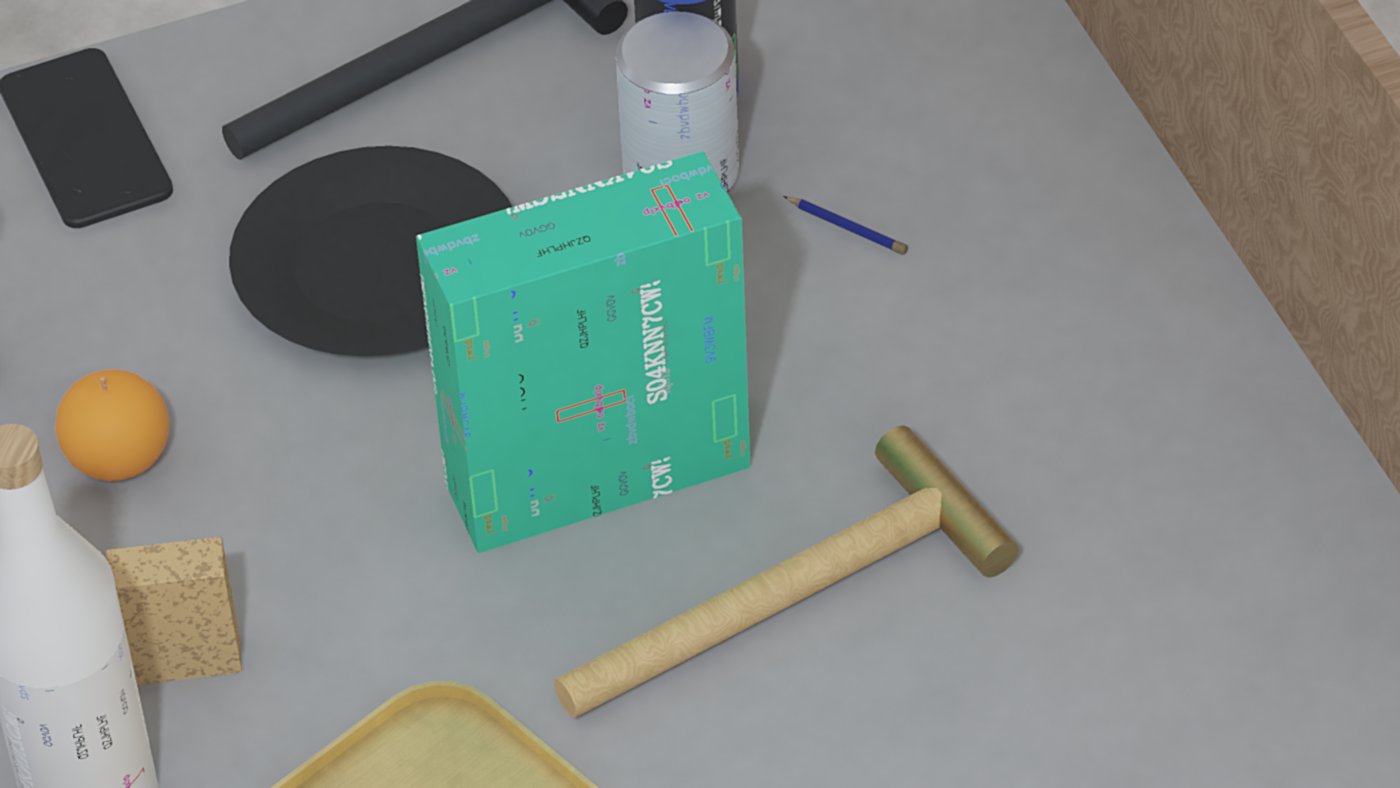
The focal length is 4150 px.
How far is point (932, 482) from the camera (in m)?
2.44
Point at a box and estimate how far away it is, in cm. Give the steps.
Position in the image: (588, 349)
Opposite edges: (435, 398), (744, 306)
Size in pixels = √((744 − 435)² + (398 − 306)²) = 322 px
Real size ≈ 18.6 cm
Distance from the camera = focal length × real size / size in pixels = 4150 × 18.6 / 322 = 239.7 cm
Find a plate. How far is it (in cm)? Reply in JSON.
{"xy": [352, 246], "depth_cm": 261.6}
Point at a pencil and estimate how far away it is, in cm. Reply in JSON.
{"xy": [849, 225], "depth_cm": 261.2}
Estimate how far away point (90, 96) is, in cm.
271.0
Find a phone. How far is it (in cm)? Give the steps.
Position in the image: (85, 138)
Opposite edges: (34, 162), (135, 113)
Size in pixels = √((135 − 34)² + (162 − 113)²) = 112 px
Real size ≈ 7.5 cm
Distance from the camera = focal length × real size / size in pixels = 4150 × 7.5 / 112 = 277.9 cm
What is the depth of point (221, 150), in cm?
268.4
